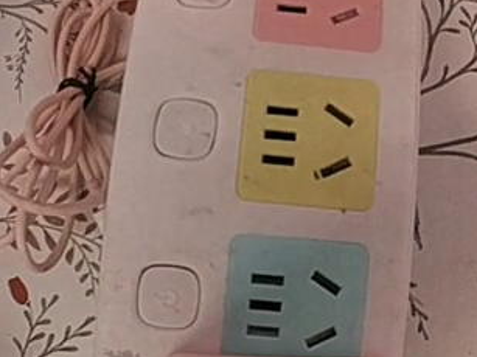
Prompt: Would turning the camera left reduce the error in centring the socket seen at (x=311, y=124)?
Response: no

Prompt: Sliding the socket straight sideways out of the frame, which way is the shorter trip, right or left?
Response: right

